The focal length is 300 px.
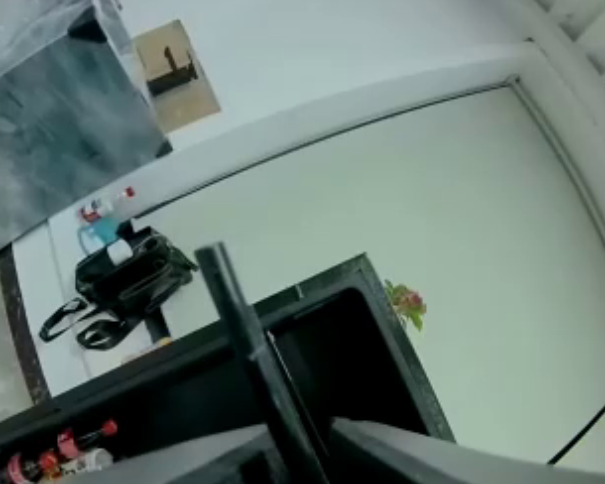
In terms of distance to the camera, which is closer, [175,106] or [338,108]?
[175,106]

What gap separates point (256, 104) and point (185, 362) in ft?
3.091

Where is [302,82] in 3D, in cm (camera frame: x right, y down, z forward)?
(-0.1, -60.4, 108.0)

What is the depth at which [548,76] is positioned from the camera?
1.304m

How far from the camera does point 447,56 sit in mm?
1188

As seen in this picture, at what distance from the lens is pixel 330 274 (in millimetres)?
415

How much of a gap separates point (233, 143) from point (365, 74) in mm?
586

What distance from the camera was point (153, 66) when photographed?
3.196 feet

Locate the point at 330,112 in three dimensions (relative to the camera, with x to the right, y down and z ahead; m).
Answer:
(0.109, -0.519, 1.160)

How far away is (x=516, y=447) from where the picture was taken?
0.934 m

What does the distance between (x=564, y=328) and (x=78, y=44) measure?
1.945m

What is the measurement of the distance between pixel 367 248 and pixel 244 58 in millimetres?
891

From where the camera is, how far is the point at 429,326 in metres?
1.058

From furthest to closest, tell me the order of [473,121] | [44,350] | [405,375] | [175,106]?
1. [473,121]
2. [175,106]
3. [44,350]
4. [405,375]

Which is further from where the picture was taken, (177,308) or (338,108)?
(338,108)

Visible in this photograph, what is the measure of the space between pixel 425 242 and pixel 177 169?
0.987 metres

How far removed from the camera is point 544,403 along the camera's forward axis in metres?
0.987

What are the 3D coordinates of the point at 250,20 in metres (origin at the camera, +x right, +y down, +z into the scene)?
(-0.222, -0.969, 1.167)

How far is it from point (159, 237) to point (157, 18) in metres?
1.086

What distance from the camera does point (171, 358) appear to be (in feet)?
1.205

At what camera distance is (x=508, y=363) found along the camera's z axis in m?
1.028

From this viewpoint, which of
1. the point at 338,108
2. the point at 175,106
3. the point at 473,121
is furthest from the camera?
the point at 473,121

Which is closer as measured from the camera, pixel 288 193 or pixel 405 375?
pixel 405 375
